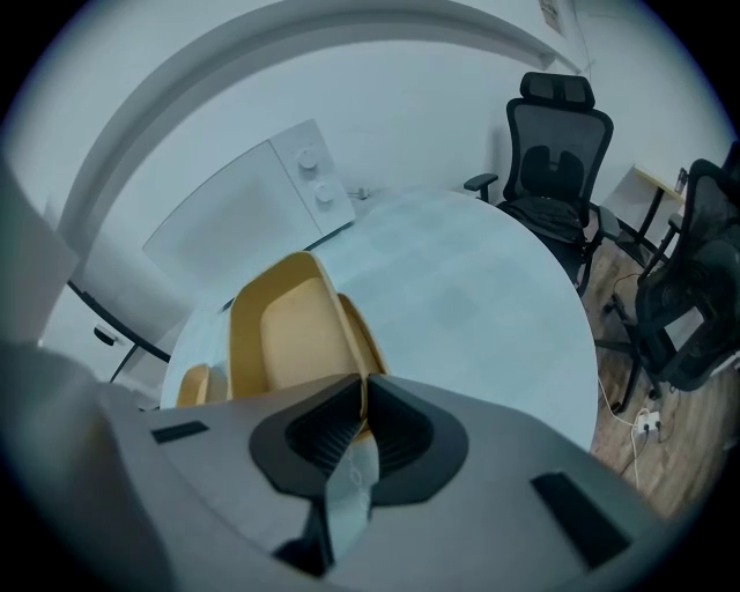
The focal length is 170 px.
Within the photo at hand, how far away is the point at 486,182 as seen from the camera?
64.2 centimetres

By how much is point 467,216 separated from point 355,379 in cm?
36.6

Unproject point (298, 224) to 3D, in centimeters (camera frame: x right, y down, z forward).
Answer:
(-15.9, -15.2, 36.4)

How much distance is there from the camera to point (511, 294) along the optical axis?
18.8 cm

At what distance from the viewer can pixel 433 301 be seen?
22.3 centimetres

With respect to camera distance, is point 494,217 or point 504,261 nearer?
point 504,261

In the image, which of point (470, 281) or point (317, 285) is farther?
point (470, 281)

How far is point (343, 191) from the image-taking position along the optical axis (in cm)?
36.3

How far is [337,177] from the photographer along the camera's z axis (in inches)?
13.22

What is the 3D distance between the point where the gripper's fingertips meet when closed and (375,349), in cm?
5.4

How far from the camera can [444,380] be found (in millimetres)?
159

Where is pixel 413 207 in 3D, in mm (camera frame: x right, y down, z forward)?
(109, -212, 404)

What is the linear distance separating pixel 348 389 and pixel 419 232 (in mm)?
313

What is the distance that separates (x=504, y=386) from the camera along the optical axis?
134 mm

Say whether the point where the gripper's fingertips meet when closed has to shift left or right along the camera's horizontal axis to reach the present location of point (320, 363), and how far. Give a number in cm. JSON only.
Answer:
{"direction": "left", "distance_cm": 3.7}

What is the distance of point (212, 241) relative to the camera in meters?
0.286

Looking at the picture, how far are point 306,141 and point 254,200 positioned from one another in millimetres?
155

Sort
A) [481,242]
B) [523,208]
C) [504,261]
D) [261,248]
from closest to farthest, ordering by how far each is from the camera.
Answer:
[504,261], [481,242], [261,248], [523,208]

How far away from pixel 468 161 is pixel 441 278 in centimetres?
99.9

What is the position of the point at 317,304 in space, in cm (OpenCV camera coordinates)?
(-5.2, 1.2, 16.9)

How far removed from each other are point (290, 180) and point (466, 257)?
357 millimetres

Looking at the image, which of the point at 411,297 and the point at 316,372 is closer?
the point at 316,372

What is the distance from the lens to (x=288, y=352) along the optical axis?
157 mm

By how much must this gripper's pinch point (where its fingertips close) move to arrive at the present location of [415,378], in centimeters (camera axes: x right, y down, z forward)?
(5.6, 3.8, 6.4)

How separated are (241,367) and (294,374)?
53 mm

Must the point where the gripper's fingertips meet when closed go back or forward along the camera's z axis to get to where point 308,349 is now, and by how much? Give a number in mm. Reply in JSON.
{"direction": "forward", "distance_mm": 48}

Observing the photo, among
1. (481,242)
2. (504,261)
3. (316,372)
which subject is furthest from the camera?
(481,242)
